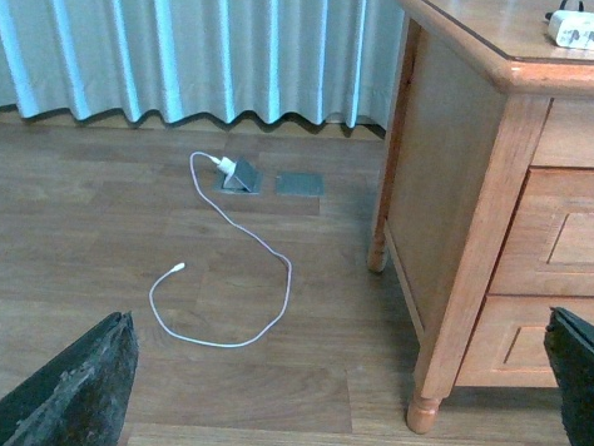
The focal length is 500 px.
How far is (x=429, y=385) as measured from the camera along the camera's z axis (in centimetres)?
62.4

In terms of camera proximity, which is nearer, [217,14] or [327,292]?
[327,292]

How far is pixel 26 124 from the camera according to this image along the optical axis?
5.260 feet

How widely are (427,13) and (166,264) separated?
67.5cm

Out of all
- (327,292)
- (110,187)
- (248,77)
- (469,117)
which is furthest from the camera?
(248,77)

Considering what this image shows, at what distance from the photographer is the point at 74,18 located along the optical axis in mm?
1407

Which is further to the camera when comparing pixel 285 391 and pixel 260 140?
pixel 260 140

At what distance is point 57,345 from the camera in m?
0.811

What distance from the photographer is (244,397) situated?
28.93 inches

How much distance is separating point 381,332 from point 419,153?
1.074ft

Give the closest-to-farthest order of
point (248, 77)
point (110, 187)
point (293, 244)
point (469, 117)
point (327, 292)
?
point (469, 117), point (327, 292), point (293, 244), point (110, 187), point (248, 77)

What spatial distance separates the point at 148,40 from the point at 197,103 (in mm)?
232

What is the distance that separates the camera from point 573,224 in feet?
1.612

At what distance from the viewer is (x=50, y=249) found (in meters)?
1.034

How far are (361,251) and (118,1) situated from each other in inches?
37.82

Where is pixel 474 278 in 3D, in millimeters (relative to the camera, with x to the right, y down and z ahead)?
(183, 58, 520)

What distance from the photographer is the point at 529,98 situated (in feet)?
1.355

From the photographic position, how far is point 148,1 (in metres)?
1.387

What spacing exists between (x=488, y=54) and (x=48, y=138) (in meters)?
1.440

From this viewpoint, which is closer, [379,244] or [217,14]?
[379,244]

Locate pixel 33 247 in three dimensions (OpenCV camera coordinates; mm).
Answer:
(-558, 52, 1037)

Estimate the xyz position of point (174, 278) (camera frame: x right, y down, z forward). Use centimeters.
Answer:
(-23.9, 10.9, 96.9)

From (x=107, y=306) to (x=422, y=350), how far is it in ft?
1.873
